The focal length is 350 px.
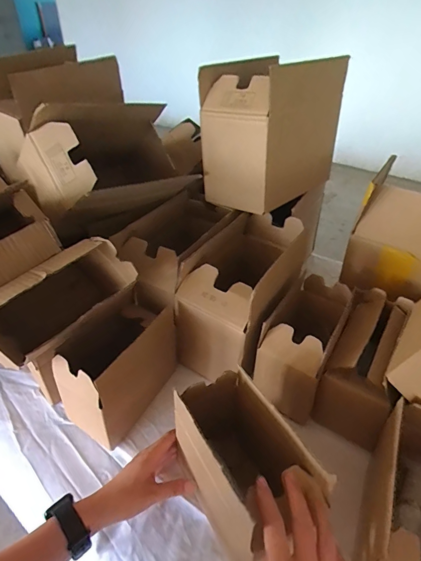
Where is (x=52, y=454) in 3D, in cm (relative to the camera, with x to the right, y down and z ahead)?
(-23.6, 25.9, 52.6)

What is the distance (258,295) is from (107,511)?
0.322m

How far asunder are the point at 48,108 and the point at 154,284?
0.306m

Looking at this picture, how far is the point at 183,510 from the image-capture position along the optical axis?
1.546ft

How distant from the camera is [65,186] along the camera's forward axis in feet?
1.767

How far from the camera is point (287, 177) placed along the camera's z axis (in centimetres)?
64.1

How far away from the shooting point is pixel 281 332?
51.6 cm

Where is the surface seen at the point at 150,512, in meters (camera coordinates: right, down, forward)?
(-0.080, 0.307, 0.468)

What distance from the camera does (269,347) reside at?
52.6 cm

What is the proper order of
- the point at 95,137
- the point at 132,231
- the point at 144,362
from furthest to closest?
the point at 95,137
the point at 132,231
the point at 144,362

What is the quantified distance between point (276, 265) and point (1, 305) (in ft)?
1.161

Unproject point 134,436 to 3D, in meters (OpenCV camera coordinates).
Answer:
(-0.118, 0.243, 0.549)

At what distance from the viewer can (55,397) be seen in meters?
0.570

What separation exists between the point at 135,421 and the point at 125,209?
353 mm

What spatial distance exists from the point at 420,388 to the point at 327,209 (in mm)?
2553

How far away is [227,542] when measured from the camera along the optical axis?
0.366 meters

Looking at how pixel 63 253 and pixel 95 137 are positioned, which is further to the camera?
pixel 95 137

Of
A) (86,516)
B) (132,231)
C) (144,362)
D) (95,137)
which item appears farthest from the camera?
(95,137)

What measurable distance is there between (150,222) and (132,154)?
23.2 cm

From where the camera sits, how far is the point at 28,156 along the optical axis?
61.2cm

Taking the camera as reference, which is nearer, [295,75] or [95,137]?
[295,75]

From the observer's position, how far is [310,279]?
0.621 m

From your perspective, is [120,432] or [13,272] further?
[120,432]
